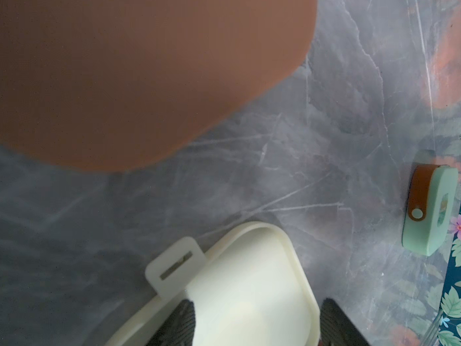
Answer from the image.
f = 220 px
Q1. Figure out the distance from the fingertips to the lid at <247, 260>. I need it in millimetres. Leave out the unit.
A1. 26

